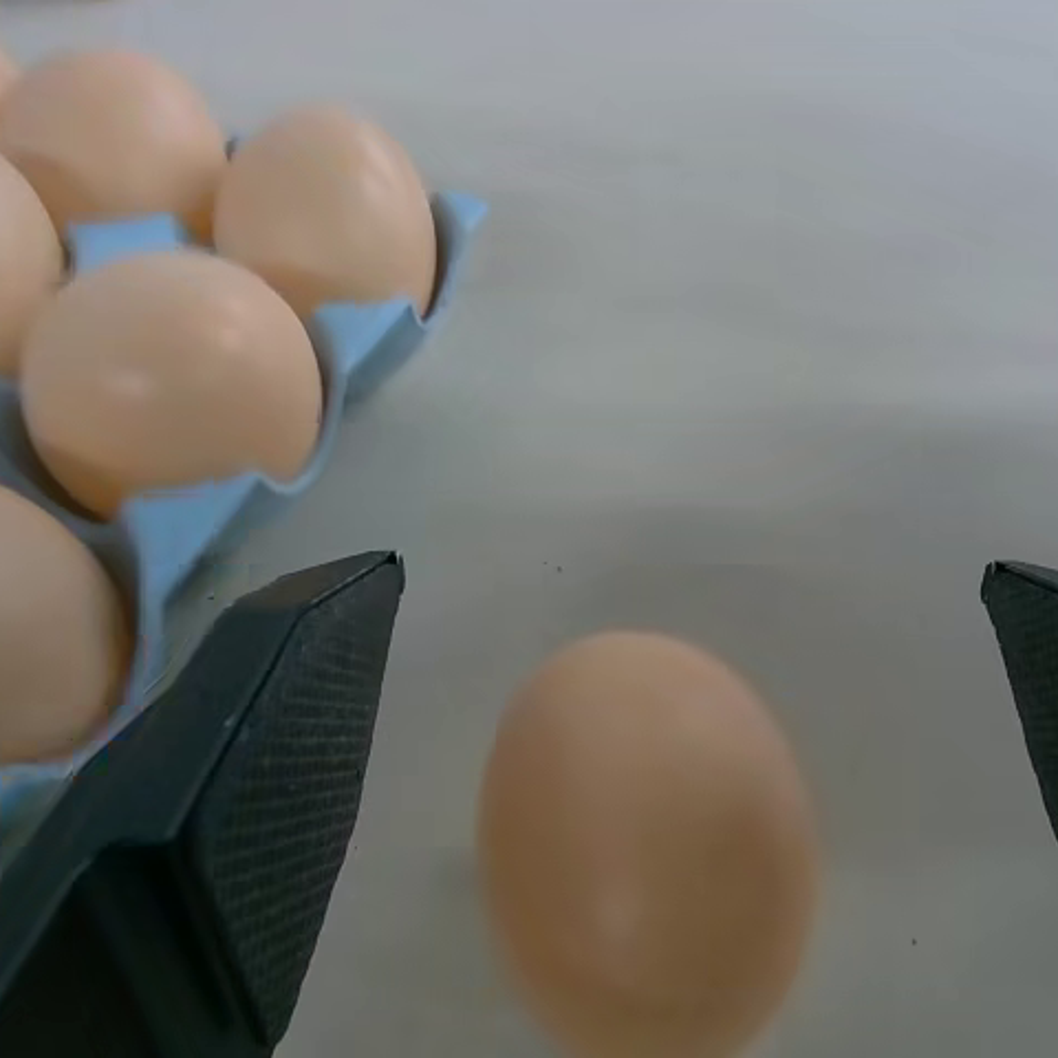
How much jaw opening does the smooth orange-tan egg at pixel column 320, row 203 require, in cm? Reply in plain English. Edge to edge, the smooth orange-tan egg at pixel column 320, row 203 spans 3.8 centimetres.
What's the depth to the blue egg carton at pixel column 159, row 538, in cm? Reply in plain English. The estimated depth of the blue egg carton at pixel column 159, row 538 from the camera is 12.3 centimetres.
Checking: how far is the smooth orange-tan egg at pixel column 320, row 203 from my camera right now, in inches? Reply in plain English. The smooth orange-tan egg at pixel column 320, row 203 sits 6.1 inches from the camera.
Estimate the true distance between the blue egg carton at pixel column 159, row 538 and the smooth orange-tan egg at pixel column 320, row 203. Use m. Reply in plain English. The actual distance between the blue egg carton at pixel column 159, row 538 and the smooth orange-tan egg at pixel column 320, row 203 is close to 0.068 metres.
